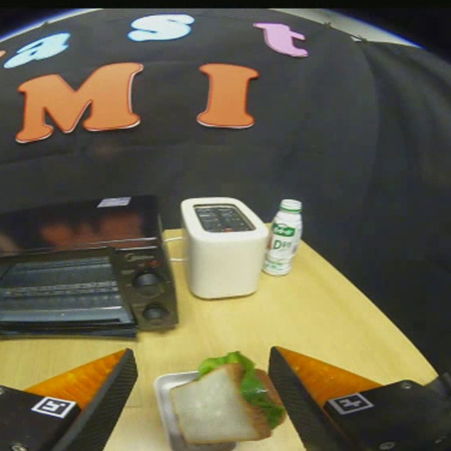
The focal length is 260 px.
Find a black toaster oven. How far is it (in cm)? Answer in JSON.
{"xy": [58, 274], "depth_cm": 45.7}
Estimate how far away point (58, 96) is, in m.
0.465
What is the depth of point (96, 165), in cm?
63.0
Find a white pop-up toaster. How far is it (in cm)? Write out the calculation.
Position in the image: (224, 247)
Edge pixels: (186, 251), (268, 242)
Size in pixels = sqrt((268 - 186)**2 + (251 - 242)**2) = 82 px
Physical size ~ 12.7 cm
Depth = focal length * physical size / size in pixels = 260 * 12.7 / 82 = 40.3 cm
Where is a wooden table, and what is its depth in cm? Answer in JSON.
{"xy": [324, 319], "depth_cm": 41.8}
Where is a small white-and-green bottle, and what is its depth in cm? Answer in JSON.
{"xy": [284, 237], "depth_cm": 46.3}
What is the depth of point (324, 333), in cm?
39.1
